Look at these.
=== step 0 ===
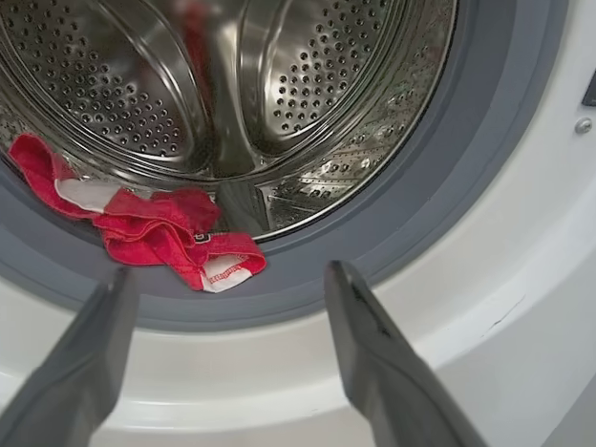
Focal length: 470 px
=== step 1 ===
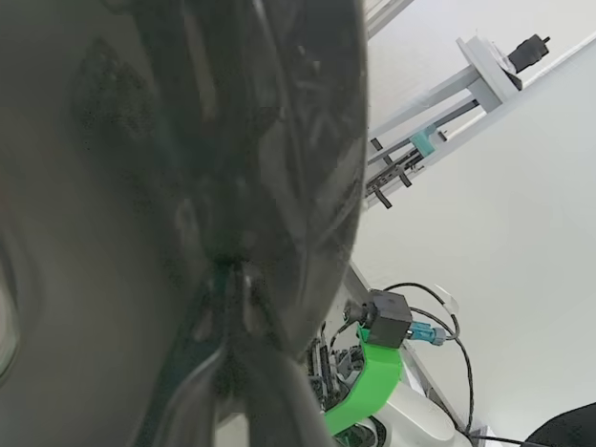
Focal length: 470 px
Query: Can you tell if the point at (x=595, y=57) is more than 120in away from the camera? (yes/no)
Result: No.
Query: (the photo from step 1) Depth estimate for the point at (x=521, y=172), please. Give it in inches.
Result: 52.9
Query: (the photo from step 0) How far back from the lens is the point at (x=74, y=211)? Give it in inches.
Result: 10.7
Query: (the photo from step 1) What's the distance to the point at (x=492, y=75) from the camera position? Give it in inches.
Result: 54.9
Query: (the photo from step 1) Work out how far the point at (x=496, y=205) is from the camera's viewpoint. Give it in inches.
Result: 54.3
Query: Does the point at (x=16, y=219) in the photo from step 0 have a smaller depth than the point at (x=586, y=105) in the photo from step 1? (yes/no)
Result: Yes.
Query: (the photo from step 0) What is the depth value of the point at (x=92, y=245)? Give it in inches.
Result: 10.8
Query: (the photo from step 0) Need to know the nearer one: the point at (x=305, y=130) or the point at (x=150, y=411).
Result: point at (x=150, y=411)
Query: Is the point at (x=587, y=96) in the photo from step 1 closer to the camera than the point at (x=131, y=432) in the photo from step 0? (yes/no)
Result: No.
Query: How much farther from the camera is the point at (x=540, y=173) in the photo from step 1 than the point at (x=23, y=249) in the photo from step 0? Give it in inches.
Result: 43.5
